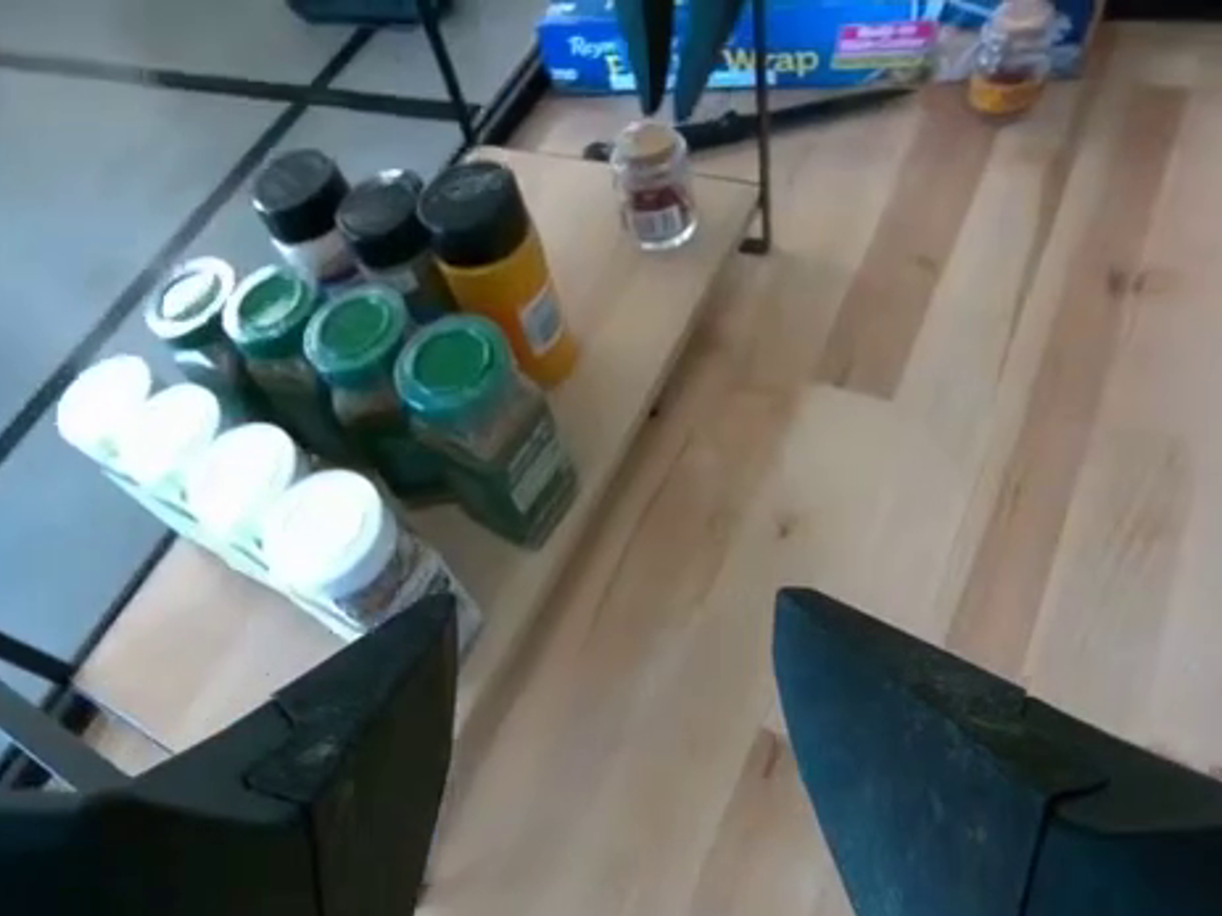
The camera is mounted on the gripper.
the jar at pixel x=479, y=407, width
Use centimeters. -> 4.7 centimetres
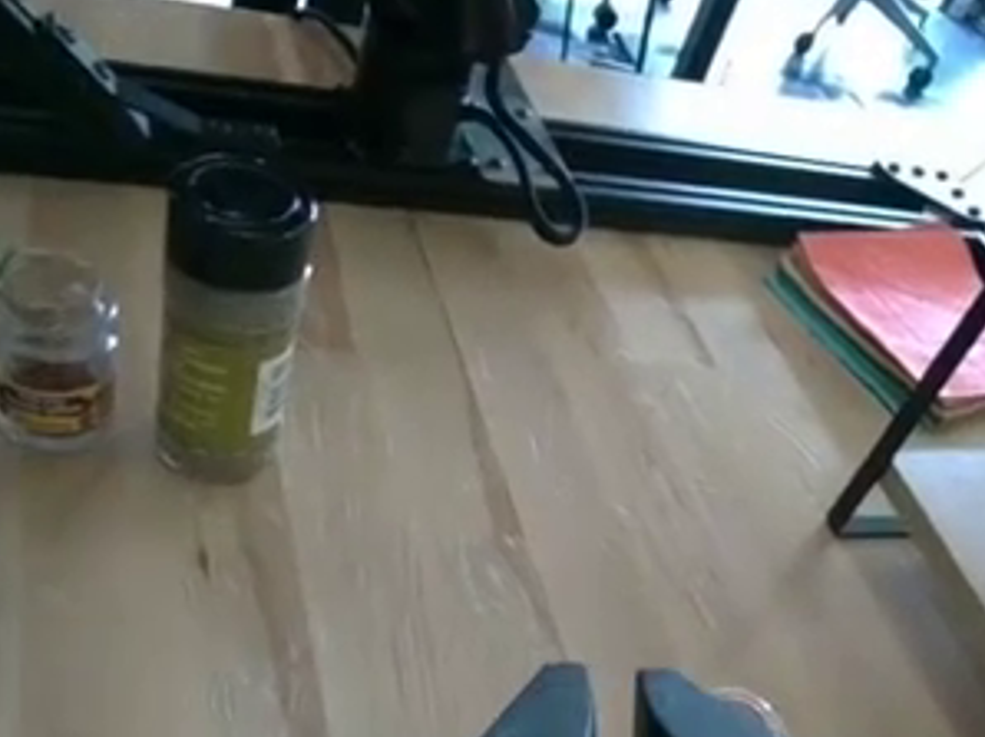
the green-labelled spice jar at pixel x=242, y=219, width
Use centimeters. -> 4.1 centimetres
